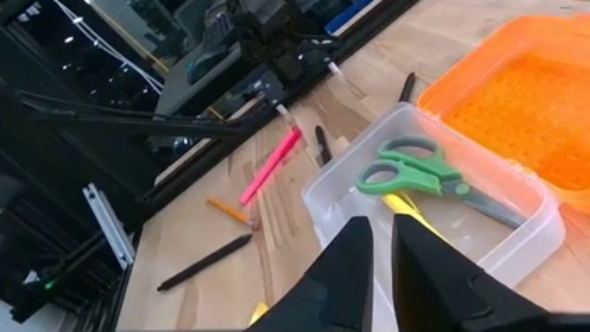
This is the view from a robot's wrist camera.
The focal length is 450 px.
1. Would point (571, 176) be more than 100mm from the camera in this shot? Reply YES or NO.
YES
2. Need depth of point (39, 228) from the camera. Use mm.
Maybe 2908mm.
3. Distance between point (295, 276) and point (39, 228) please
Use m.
Straight line: 2.958m.
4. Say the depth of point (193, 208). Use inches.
27.4in.
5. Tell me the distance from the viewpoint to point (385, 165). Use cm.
Its depth is about 39.6cm.
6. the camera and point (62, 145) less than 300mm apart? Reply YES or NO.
NO
